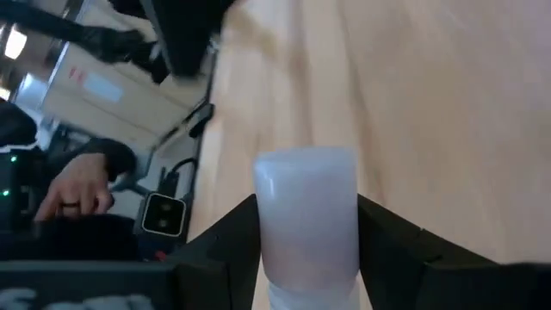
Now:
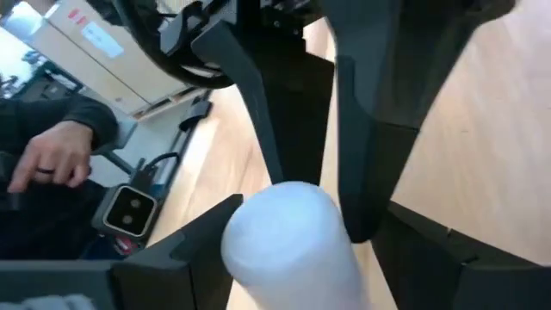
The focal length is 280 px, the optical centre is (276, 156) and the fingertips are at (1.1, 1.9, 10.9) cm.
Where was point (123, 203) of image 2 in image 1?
[155, 209]
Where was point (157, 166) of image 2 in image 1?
[179, 172]
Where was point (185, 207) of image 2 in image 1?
[211, 202]
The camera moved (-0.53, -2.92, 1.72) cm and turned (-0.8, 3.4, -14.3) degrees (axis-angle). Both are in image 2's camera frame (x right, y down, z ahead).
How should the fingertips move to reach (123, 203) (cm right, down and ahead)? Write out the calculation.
Match in image 1: (155, 209)
Lens distortion: small
With the camera's turn undone = (155, 209) rotated by (0.8, -3.4, 14.3) degrees = (126, 172)
Shift in y = 172 - 203 = -31 px
Pixels from centre = 172 - 156 = 16 px
Depth = (focal length * move down - pixels from centre * move ahead) / shift = (280 * (-2.92) - 16 * 1.72) / (-31) = (-817.6 - 27.52) / (-31) = -845.12 / (-31) = 27.3 cm
Right of the camera ≈ -15.1 cm
Down from the camera ≈ 4.6 cm
Offset = (right, down, depth) - fingertips = (-15.1, 4.6, 27.3) - (1.1, 1.9, 10.9) = (-16.2, 2.7, 16.4) cm
Would the fingertips close on that exact spot? no
